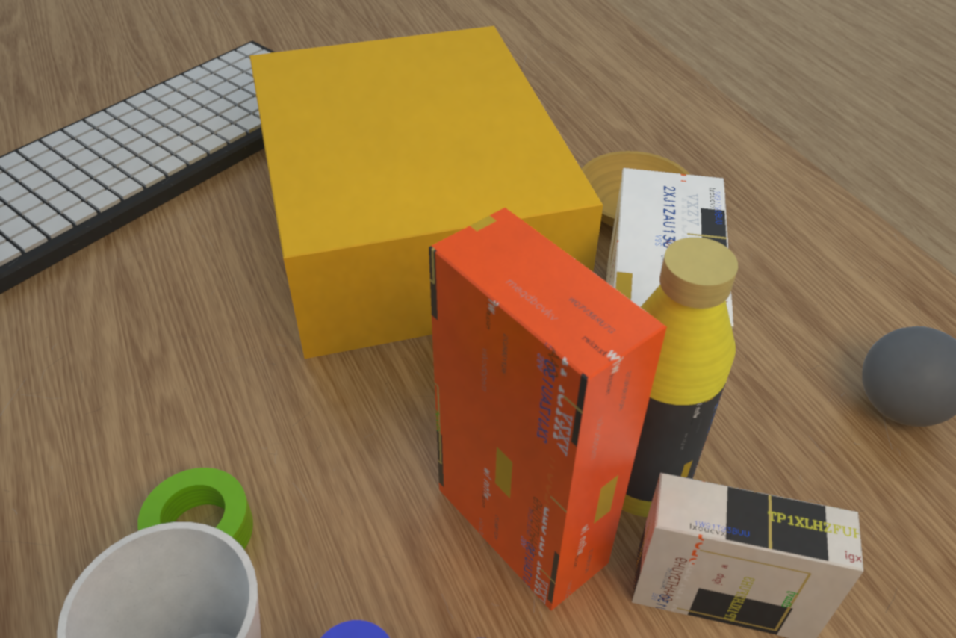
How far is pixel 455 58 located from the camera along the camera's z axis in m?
0.61

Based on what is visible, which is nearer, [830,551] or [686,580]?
[830,551]

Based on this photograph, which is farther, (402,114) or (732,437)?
(402,114)

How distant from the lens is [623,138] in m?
0.69

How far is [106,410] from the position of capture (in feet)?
1.60

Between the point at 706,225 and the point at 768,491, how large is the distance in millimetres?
153

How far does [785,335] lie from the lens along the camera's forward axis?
53.5 centimetres

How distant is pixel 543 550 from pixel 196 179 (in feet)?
1.35

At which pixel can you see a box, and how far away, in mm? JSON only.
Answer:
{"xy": [536, 398], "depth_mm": 315}

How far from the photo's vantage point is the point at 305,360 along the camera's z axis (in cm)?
51.6

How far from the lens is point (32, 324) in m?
0.54

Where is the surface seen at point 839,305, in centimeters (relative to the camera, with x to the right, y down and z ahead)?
(24.0, -0.9, 55.4)

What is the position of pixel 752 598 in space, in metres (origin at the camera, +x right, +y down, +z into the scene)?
(0.124, 0.126, 0.378)

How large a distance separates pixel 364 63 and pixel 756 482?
1.277 ft

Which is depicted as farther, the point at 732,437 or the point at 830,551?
the point at 732,437

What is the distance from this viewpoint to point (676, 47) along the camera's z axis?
2.25m

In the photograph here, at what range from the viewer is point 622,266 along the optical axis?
18.04 inches

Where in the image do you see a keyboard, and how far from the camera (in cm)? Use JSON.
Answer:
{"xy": [125, 162], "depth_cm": 63.4}

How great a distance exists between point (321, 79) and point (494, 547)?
349mm
